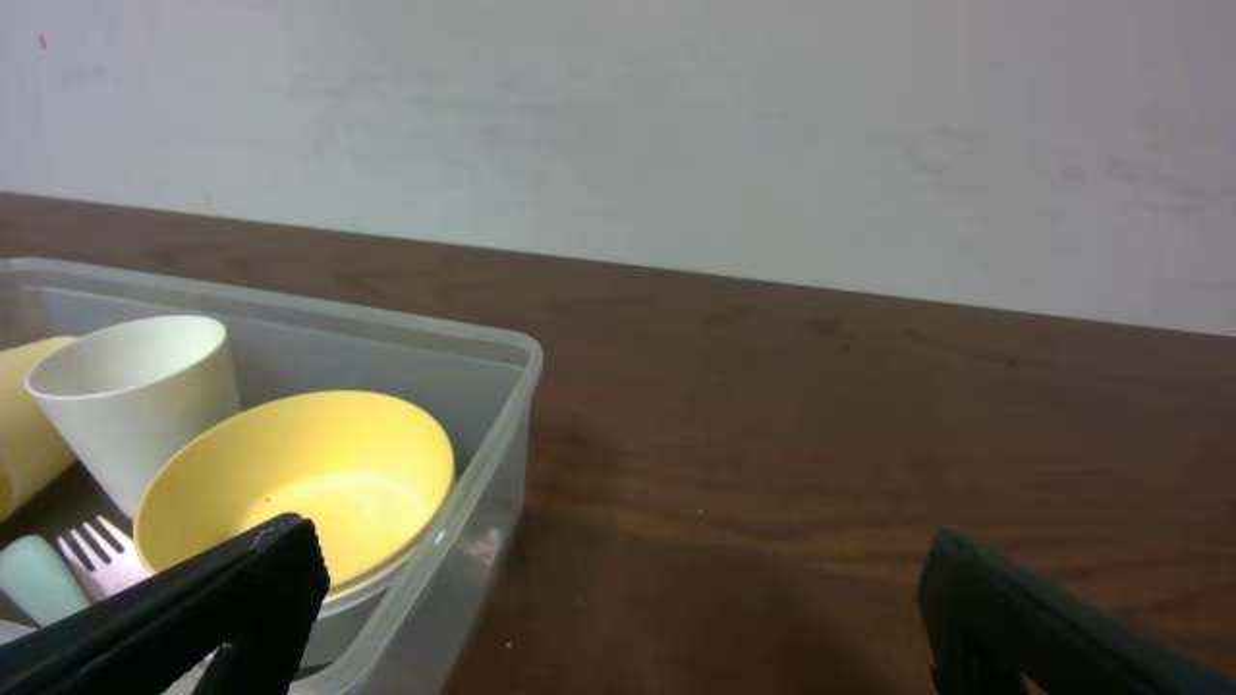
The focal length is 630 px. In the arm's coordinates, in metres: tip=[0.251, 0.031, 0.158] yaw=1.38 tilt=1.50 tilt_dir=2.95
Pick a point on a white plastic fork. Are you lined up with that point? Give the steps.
White plastic fork: at (109, 572)
Spot straight below the gripper: below the image
Gap right in the image ≈ -0.230 m
Gap up in the image ≈ 0.129 m
Image right, in the arm's axes = (cos(yaw), sin(yaw)) = (cos(1.38), sin(1.38)) = (0.190, 0.982)
Image up, in the arm's axes = (-sin(yaw), cos(yaw)) = (-0.982, 0.190)
Move = gap right × image right + gap up × image up = -0.230 × (0.190, 0.982) + 0.129 × (-0.982, 0.190) = (-0.170, -0.201) m
Target = tip + move = (0.251, 0.031) + (-0.170, -0.201) = (0.081, -0.170) m
Length of the move = √((-0.170)² + (-0.201)²) = 0.263 m
Lined up (within 0.02 m)? 0.263 ≥ 0.02, so no
